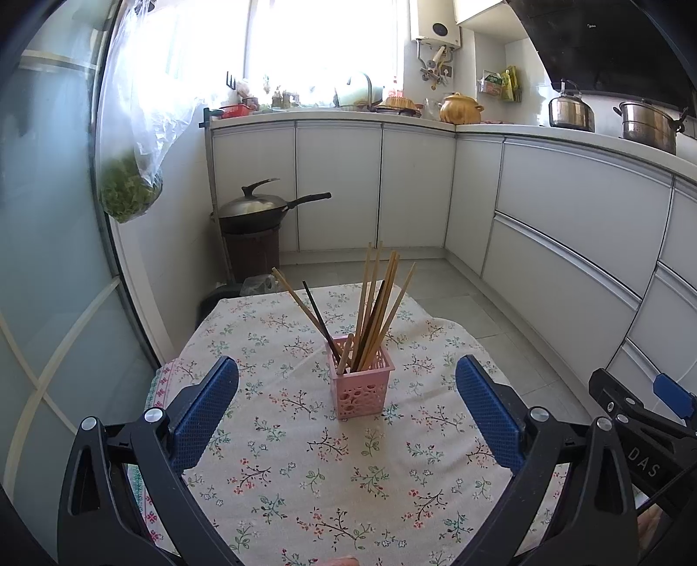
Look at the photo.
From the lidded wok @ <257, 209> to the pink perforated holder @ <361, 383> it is 81 centimeters.
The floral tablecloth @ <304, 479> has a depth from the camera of 27 centimeters.
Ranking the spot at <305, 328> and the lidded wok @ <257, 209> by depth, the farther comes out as the lidded wok @ <257, 209>.
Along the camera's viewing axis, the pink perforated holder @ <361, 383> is 32 centimeters out.
